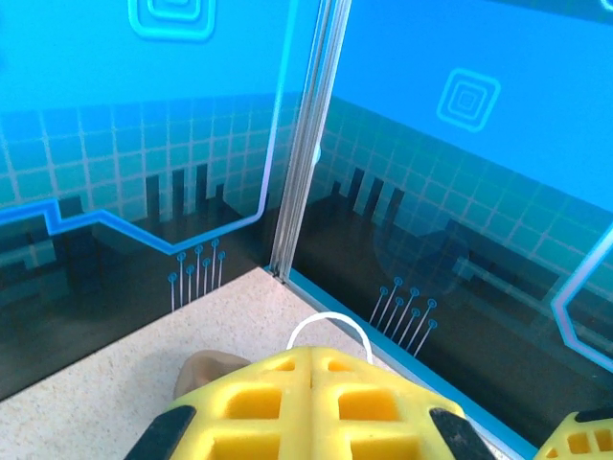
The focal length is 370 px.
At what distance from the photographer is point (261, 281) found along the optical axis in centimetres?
83.2

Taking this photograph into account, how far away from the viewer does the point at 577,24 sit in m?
0.431

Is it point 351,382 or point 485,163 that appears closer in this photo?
point 351,382

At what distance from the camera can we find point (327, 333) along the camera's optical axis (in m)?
0.745

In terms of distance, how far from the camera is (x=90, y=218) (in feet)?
1.620

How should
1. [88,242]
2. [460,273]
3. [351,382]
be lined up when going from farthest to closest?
[460,273] > [88,242] > [351,382]

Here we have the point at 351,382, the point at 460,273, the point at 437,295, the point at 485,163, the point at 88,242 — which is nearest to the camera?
the point at 351,382

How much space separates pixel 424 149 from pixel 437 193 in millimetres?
75

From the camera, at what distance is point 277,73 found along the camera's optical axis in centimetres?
61.4

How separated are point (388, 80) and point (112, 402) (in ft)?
2.150

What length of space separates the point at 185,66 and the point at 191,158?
0.443 feet

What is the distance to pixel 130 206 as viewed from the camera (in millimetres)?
533

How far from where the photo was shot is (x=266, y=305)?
0.774 metres

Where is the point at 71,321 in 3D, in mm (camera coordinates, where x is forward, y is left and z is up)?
(547, 348, -136)

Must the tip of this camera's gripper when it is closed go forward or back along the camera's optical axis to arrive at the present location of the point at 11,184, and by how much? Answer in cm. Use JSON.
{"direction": "forward", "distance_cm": 31.1}

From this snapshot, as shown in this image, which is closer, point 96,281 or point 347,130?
point 96,281

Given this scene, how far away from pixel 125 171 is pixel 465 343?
62.0cm

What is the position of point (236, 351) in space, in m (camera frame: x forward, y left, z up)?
(0.666, 0.126, -0.218)

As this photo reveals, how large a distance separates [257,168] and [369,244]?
262 millimetres

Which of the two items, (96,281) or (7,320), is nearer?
(7,320)

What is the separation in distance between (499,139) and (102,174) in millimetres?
542

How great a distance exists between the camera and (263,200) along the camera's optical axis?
759 millimetres

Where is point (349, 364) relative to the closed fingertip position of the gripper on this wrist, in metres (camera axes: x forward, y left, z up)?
(-0.014, -0.008, 0.005)

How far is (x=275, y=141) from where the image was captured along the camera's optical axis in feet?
2.275

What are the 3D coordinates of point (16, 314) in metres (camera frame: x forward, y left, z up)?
(0.478, 0.375, -0.111)

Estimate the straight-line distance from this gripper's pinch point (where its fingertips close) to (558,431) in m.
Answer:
0.190

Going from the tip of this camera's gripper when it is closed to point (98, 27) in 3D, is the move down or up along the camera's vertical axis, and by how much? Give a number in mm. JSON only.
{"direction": "up", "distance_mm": 250}
